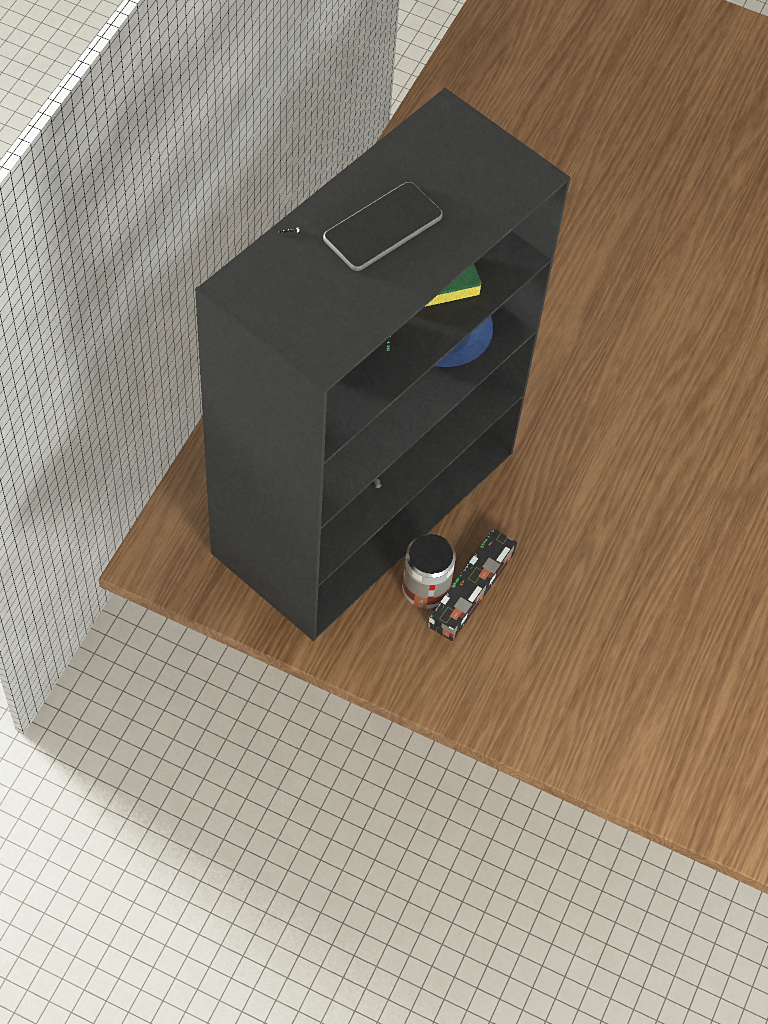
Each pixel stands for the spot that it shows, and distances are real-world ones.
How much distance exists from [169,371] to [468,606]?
97.3cm

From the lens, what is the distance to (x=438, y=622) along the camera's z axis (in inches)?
111.61

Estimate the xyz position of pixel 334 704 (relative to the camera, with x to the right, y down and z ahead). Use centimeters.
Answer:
(-9.7, 37.8, 369.4)

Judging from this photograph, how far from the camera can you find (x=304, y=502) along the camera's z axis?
2.520 m

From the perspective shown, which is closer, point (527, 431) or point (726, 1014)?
point (527, 431)

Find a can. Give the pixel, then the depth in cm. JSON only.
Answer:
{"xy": [428, 570], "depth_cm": 279.2}

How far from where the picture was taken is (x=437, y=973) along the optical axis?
3437mm

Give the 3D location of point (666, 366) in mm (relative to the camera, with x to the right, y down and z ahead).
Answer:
(470, -242, 3133)

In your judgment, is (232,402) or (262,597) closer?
(232,402)

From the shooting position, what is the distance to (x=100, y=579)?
2882 mm

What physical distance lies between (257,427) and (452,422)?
46.7 centimetres

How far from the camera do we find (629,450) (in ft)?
9.994

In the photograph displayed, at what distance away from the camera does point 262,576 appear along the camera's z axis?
9.246ft

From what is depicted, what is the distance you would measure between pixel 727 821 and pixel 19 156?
1378mm

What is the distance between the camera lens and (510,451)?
302.2 cm

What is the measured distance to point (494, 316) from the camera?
107.96 inches

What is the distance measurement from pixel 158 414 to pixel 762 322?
115.4cm

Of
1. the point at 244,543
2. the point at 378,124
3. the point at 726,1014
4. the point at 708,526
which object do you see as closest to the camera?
the point at 244,543
